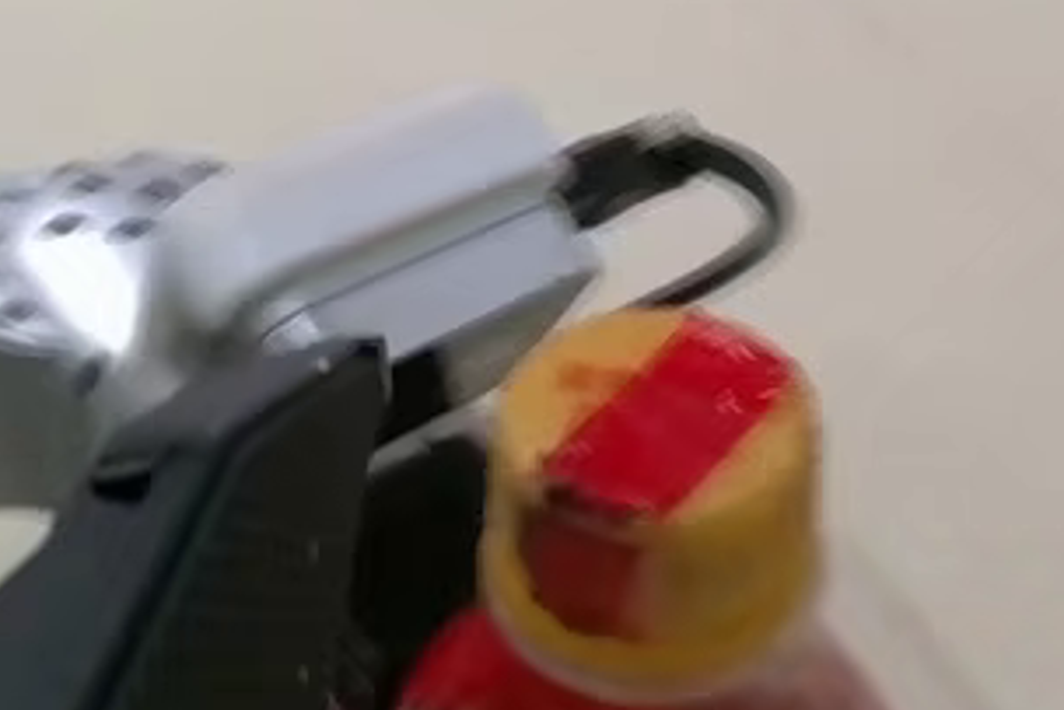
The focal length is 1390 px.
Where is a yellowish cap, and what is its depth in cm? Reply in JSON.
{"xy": [652, 505], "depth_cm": 10.2}
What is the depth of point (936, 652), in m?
0.32
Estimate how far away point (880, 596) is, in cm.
33.0
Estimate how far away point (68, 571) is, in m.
0.07
